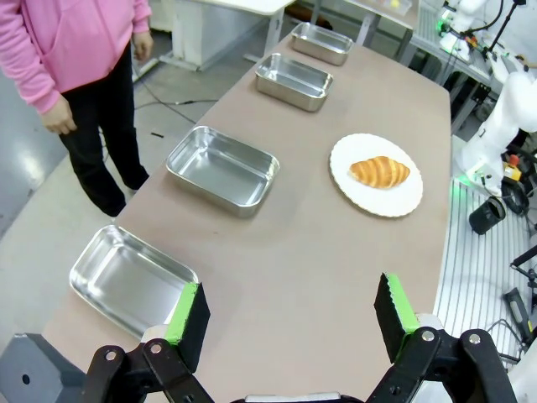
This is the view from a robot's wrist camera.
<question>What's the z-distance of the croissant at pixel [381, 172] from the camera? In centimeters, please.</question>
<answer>Around 59.9 centimeters.</answer>
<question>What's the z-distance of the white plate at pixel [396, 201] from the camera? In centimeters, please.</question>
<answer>Around 60.4 centimeters.</answer>
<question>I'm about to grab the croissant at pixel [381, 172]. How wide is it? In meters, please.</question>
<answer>Around 0.068 meters.</answer>
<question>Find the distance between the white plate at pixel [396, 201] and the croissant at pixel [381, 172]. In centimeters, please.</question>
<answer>Around 7.1 centimeters.</answer>
